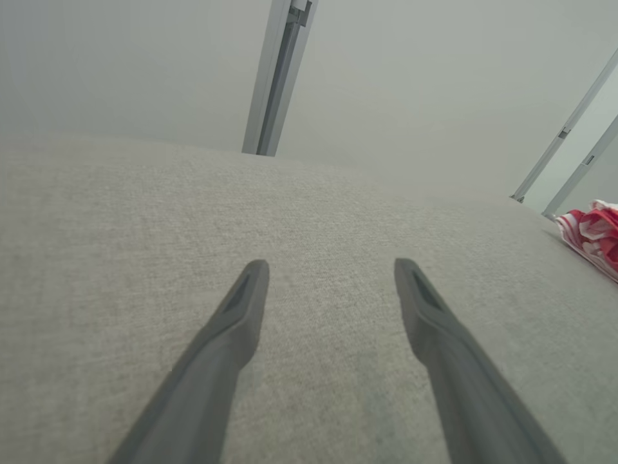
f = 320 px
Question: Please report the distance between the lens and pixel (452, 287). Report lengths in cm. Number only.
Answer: 18.3

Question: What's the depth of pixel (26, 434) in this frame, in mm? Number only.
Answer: 76

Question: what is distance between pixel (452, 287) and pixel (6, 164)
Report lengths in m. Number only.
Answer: 0.249

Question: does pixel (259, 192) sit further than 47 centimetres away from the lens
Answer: No

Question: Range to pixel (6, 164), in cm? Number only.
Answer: 16.8

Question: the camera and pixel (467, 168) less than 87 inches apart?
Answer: Yes

